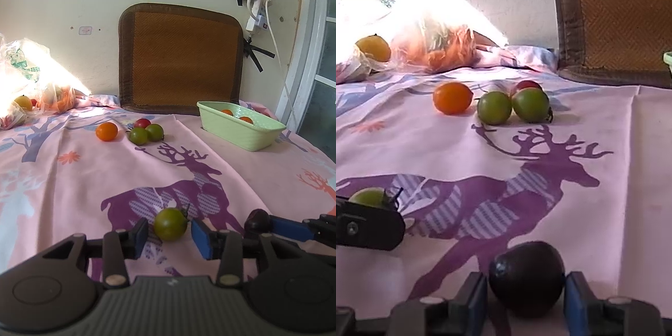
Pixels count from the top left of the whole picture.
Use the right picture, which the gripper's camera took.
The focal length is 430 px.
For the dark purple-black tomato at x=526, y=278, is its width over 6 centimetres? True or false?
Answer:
False
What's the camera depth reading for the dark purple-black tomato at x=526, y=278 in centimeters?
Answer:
About 13.8 centimetres
